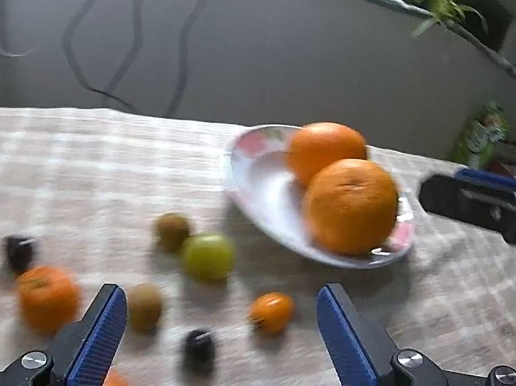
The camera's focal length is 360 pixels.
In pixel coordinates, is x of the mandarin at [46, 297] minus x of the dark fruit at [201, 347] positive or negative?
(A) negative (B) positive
A
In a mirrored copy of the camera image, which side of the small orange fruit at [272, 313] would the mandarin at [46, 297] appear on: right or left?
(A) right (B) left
A
